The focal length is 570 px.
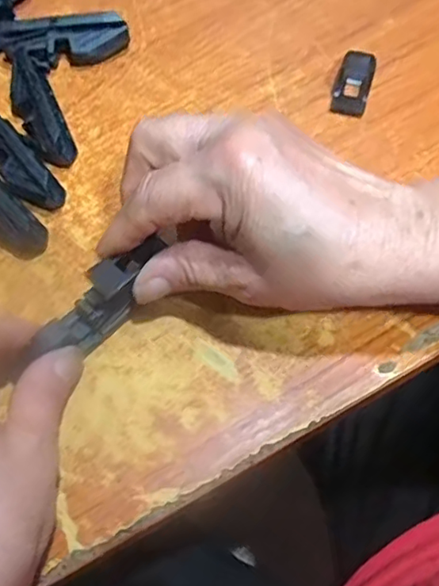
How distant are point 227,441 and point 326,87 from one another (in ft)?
0.699

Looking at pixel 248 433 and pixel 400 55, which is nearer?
pixel 248 433

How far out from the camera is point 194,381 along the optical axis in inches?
10.60

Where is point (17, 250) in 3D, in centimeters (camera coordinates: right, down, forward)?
(-10.6, -2.1, 29.9)

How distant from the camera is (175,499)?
24.2 cm

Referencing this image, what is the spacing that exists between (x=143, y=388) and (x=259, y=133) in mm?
122

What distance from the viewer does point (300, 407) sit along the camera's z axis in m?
0.263

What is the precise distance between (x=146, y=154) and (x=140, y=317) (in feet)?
0.249

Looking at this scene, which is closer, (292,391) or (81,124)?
(292,391)

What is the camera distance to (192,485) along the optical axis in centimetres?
24.6

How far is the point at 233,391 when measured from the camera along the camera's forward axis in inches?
10.49

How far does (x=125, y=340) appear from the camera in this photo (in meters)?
0.278

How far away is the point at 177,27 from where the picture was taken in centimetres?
37.2

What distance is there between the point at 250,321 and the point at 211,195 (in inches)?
3.11

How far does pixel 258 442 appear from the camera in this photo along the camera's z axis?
0.255 m

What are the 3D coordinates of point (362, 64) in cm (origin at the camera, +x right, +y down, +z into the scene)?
(7.9, -12.4, 35.3)

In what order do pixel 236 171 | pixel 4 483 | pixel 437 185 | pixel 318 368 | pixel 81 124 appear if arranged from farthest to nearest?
pixel 81 124 > pixel 318 368 > pixel 437 185 > pixel 236 171 > pixel 4 483

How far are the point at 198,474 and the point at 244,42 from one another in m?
0.258

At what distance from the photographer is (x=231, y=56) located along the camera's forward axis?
14.37 inches

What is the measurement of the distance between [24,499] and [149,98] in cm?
24.0

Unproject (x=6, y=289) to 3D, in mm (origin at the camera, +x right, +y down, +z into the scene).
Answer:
(-110, -1, 293)

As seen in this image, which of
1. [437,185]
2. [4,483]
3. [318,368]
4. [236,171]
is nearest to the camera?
[4,483]
